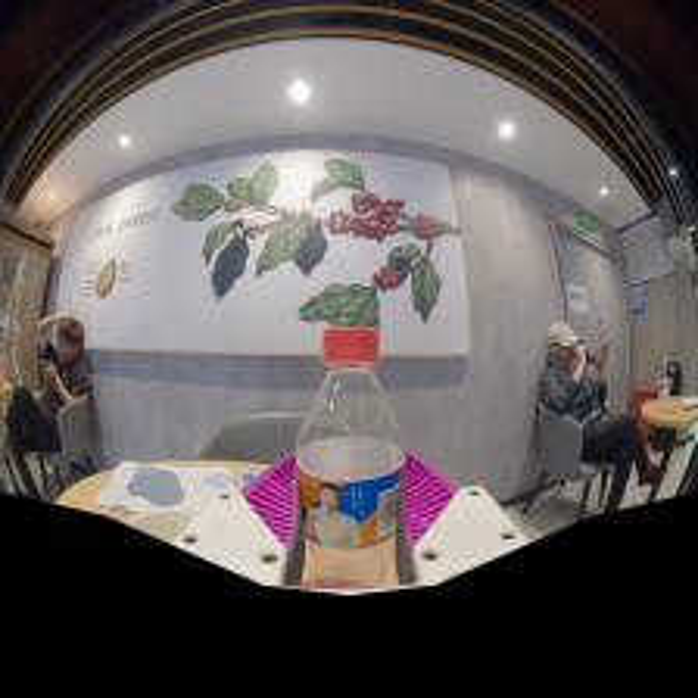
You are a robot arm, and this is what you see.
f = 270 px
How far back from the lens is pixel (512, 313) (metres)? Around 1.425 m.
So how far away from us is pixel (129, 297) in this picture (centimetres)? Around 116.9 cm.
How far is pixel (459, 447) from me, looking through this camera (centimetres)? Around 135.5 cm.
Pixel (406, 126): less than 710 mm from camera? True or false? False.
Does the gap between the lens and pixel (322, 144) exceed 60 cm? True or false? True.
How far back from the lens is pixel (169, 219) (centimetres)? Around 120.8 cm.
